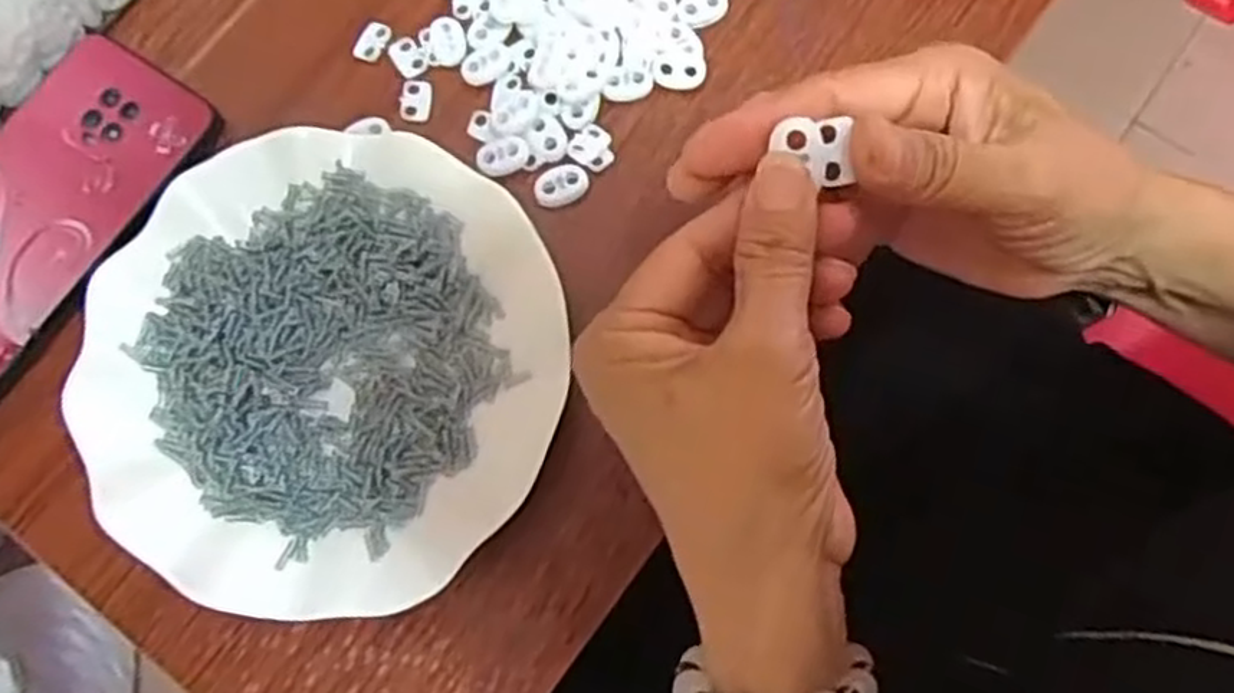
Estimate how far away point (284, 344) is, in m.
0.36
